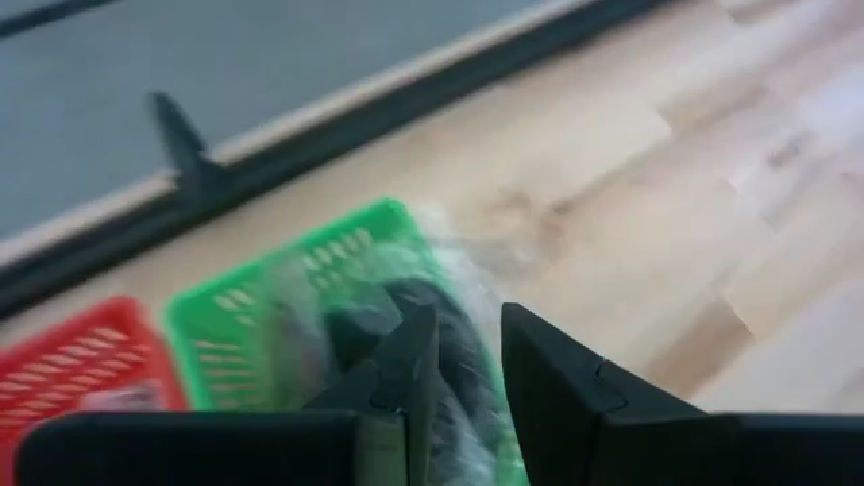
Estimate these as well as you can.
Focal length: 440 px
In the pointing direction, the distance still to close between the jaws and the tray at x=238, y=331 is 0.096 meters.
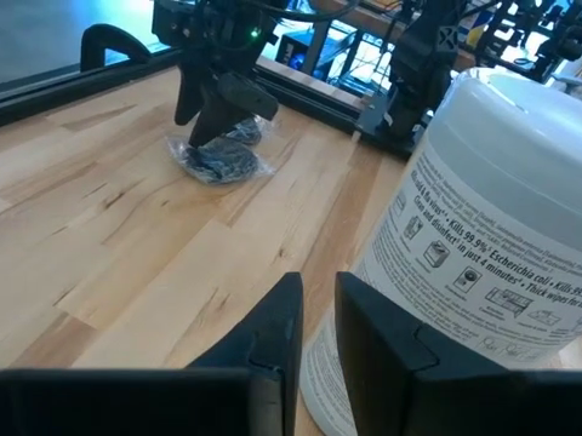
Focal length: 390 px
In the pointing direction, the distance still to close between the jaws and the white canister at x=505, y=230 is 0.034 meters.
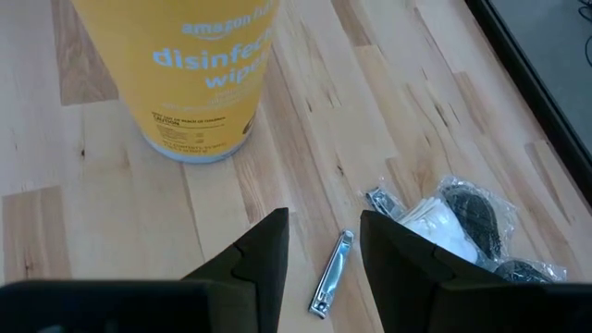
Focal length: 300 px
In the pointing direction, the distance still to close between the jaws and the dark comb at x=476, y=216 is 0.177 meters.
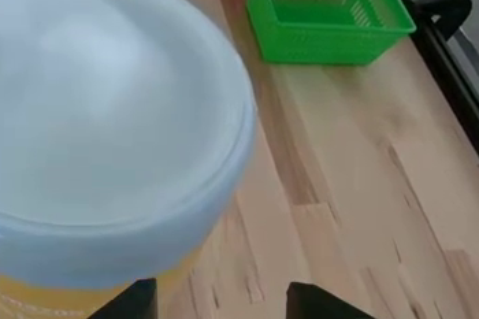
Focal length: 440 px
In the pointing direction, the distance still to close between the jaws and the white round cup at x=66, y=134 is 0.023 meters.
